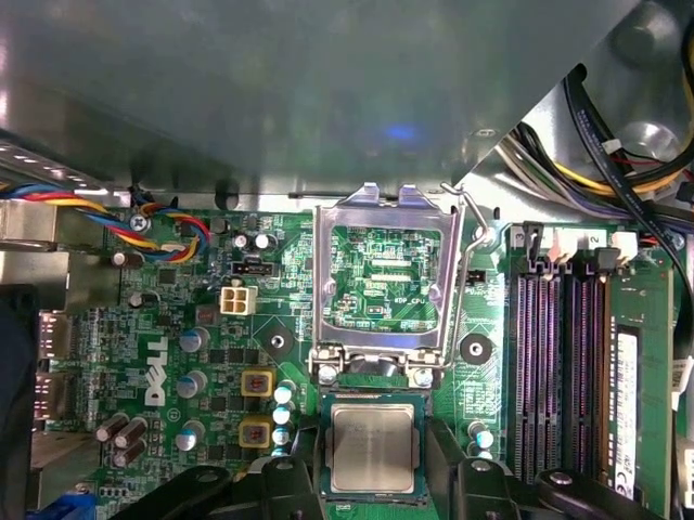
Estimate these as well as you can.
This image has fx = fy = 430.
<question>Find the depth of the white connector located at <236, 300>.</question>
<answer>15.3 centimeters or so.</answer>
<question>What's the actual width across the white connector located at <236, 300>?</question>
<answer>It's about 1.3 centimeters across.</answer>
